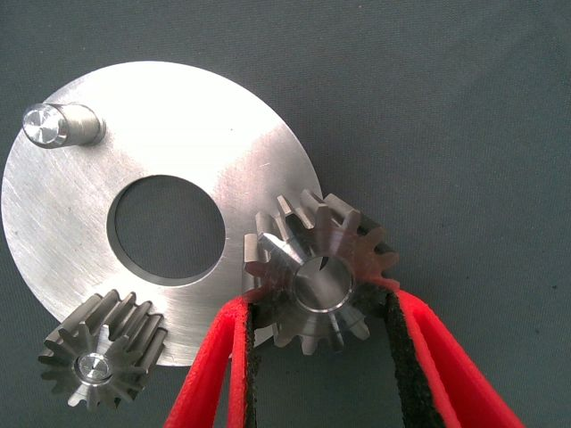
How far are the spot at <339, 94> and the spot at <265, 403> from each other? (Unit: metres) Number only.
0.157
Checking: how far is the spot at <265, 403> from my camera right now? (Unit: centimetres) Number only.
18.0
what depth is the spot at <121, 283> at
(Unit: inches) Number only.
5.8
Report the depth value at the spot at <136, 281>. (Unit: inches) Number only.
5.8
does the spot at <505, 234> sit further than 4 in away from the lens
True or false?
True
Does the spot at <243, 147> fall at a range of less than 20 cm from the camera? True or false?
True
